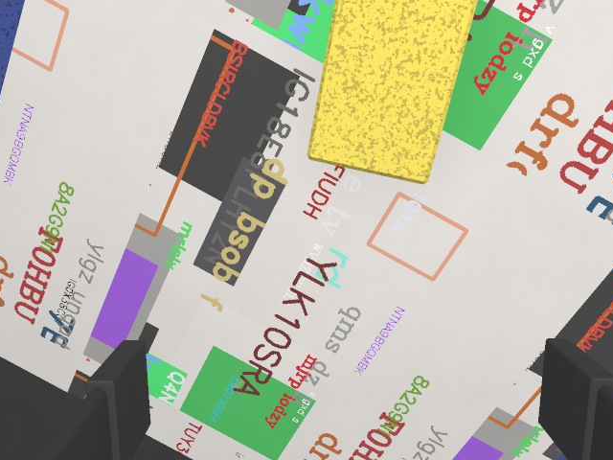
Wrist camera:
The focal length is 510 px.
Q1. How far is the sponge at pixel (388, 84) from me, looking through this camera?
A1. Somewhere near 9.0 in.

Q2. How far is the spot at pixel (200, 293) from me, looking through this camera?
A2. Somewhere near 12.5 in.

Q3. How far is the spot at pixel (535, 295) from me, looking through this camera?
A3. Somewhere near 11.1 in.

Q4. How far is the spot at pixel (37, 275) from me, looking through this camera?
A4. Somewhere near 13.2 in.

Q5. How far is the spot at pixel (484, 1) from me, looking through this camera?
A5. Somewhere near 9.5 in.

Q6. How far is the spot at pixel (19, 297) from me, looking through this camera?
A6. Somewhere near 13.5 in.

